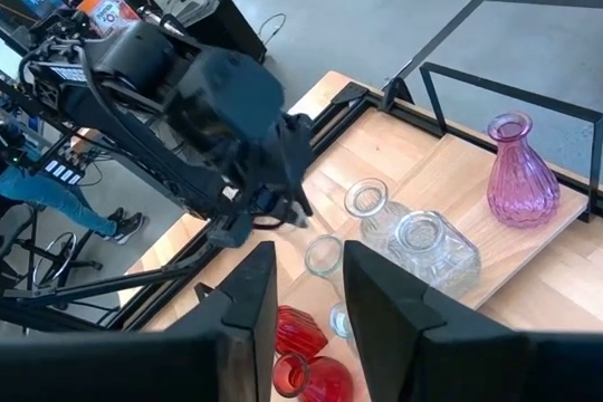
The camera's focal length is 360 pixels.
Moving your eyes upward from the bottom of the picture, which do you hit first: the ribbed pink vase at column 524, row 190 or the ribbed red vase at column 300, row 340?
=> The ribbed red vase
After turning this image 90 degrees to the left, is the ribbed pink vase at column 524, row 190 in the top or bottom half?
=> Top
Starting at the middle of the photo, does the path to the ribbed pink vase at column 524, row 190 head towards or away from the left border?
=> Away from
